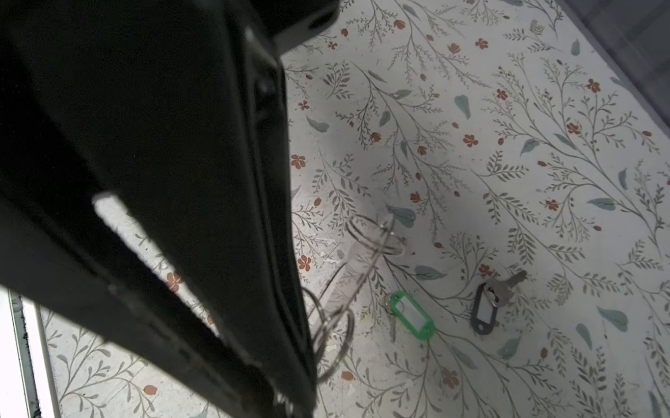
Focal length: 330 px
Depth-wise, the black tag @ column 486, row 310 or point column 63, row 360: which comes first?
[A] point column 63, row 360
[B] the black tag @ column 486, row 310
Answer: A
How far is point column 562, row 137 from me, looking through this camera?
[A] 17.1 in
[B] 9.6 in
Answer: A
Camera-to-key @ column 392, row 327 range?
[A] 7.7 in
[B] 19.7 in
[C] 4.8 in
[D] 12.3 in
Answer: D
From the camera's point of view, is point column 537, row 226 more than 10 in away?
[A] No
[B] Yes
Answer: B
